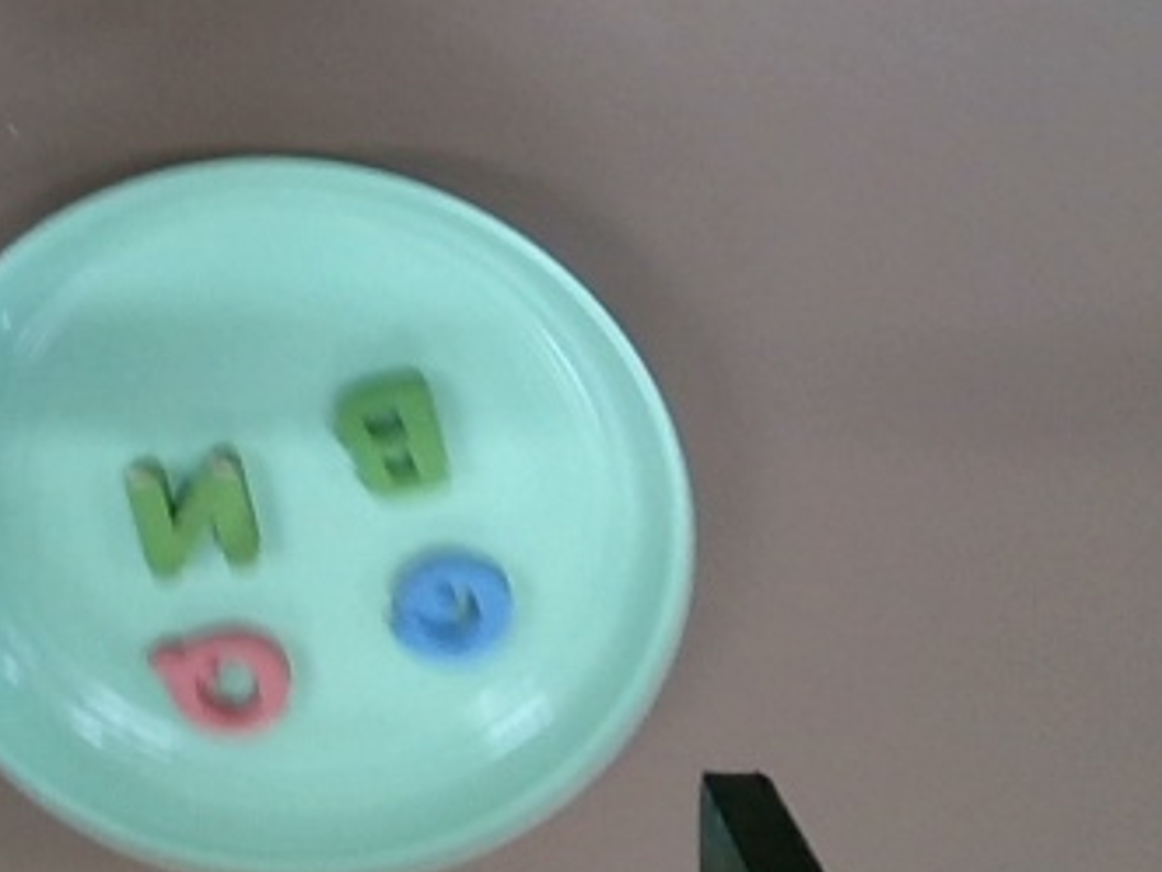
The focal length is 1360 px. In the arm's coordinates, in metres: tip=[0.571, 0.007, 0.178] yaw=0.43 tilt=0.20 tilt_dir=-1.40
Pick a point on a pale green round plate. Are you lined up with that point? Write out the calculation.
Pale green round plate: at (292, 502)
Going straight down, the gripper lands at: (375, 326)
Error right in the picture: about -0.023 m
Error up in the picture: about -0.049 m
Picture right, in the arm's axes = (cos(yaw), sin(yaw)) = (cos(0.43), sin(0.43)) = (0.909, 0.417)
Picture up, in the arm's axes = (-sin(yaw), cos(yaw)) = (-0.417, 0.909)
Move = error right * picture right + error up * picture up = -0.023 * (0.909, 0.417) + (-0.049) * (-0.417, 0.909) = (0.000, -0.054) m
Target = tip + move = (0.571, 0.007) + (0.000, -0.054) = (0.571, -0.047) m
Distance to move = sqrt(0.000^2 + (-0.054)^2) = 0.054 m
Lined up (within 0.02 m)? 0.054 >= 0.02, so no
